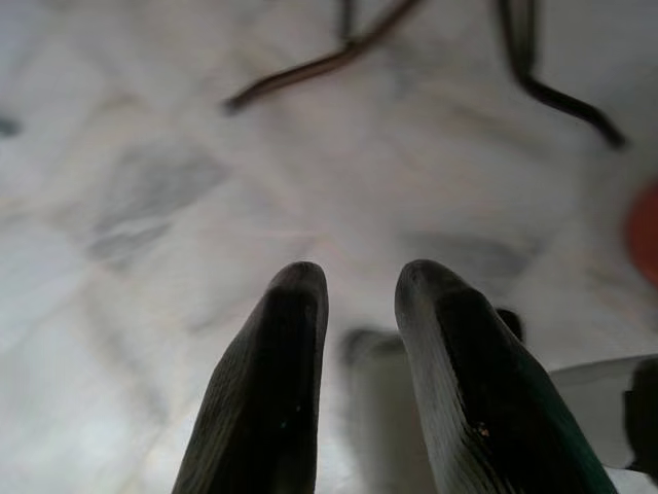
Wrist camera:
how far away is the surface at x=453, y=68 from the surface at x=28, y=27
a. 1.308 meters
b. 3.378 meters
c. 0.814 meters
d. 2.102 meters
c
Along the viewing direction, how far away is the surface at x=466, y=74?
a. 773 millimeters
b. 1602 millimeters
a
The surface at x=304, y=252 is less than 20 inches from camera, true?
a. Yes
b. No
b
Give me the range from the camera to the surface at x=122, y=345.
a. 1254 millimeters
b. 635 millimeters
b
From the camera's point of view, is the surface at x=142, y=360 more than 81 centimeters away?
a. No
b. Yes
a
